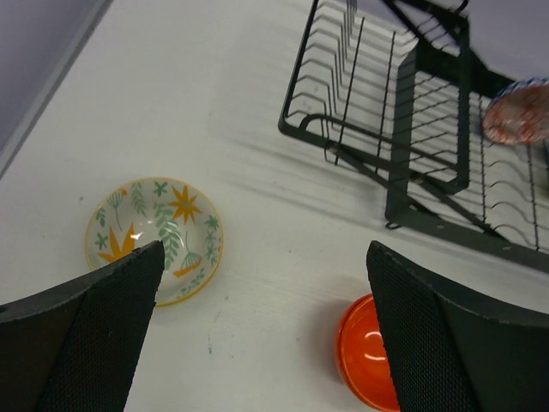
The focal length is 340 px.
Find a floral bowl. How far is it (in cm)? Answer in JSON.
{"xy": [149, 209], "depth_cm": 34.5}
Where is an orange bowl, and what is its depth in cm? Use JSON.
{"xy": [361, 356], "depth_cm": 35.1}
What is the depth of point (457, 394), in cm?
7.5
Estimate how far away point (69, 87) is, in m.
0.40
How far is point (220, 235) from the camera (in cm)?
32.4
